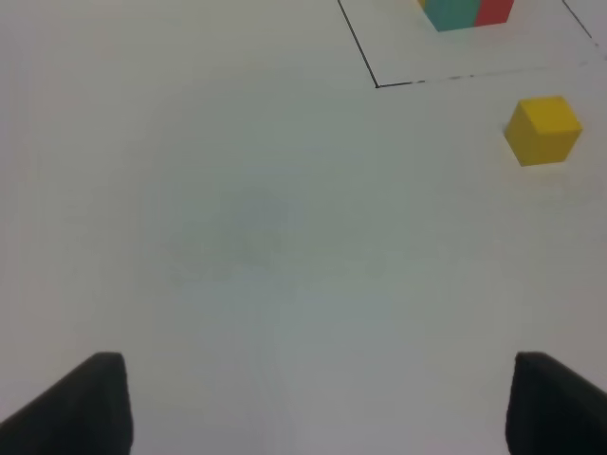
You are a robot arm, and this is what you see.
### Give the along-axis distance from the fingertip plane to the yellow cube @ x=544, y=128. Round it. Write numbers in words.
Thirty-five centimetres.

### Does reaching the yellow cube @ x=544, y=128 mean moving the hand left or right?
Right.

